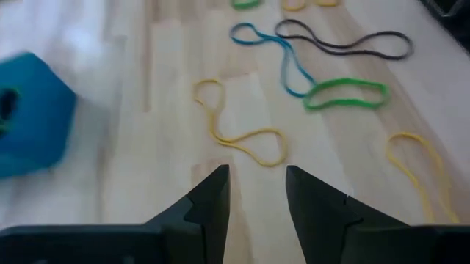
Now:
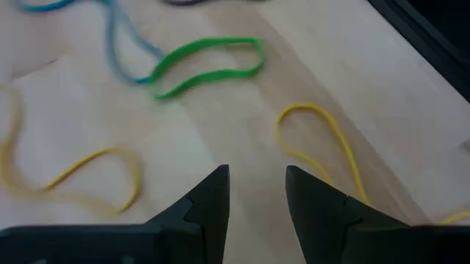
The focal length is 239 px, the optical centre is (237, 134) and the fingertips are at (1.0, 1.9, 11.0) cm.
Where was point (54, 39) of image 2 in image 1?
[250, 61]
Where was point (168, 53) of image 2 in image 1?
[320, 82]
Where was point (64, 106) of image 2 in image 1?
[249, 100]
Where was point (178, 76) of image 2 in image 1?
[323, 97]
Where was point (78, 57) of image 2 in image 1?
[263, 74]
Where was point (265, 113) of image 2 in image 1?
[380, 133]
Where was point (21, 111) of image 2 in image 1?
[224, 98]
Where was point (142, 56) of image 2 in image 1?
[303, 81]
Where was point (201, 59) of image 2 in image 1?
[340, 90]
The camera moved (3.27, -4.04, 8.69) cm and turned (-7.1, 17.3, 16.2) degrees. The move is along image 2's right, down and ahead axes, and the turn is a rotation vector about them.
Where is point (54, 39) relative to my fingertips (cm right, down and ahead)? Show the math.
Match in image 1: (250, 61)
Lens distortion: small
Without the rotation = (250, 61) rotated by (7.1, -17.3, -16.2) degrees = (148, 33)
Shift in x = 148 - 54 = 94 px
Pixels from centre = 148 - 237 = -89 px
Depth = (focal length * move right - pixels from centre * move ahead) / shift = (239 * 3.27 - (-89) * 8.69) / 94 = (781.53 - (-773.41)) / 94 = 1554.94 / 94 = 16.5 cm
Right of the camera ~ -12.8 cm
Down from the camera ~ -6.7 cm
Offset = (right, down, depth) - fingertips = (-12.8, -6.7, 16.5) - (1.0, 1.9, 11.0) = (-13.8, -8.6, 5.5) cm
Is that point where the fingertips would close? no
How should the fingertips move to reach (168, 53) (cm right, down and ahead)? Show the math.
Match in image 1: (320, 82)
Lens distortion: small
Without the rotation = (320, 82) rotated by (7.1, -17.3, -16.2) degrees = (226, 42)
Shift in x = 226 - 168 = 58 px
Pixels from centre = 226 - 237 = -11 px
Depth = (focal length * move right - pixels from centre * move ahead) / shift = (239 * 3.27 - (-11) * 8.69) / 58 = (781.53 - (-95.59)) / 58 = 877.12 / 58 = 15.1 cm
Right of the camera = (x - centre x) * depth / focal length = (168 - 237) * 15.1 / 239 = -4.4 cm
Down from the camera = (y - centre y) * depth / focal length = (53 - 134) * 15.1 / 239 = -5.1 cm
Offset = (right, down, depth) - fingertips = (-4.4, -5.1, 15.1) - (1.0, 1.9, 11.0) = (-5.4, -7.0, 4.1) cm
Is that point where the fingertips would close? no
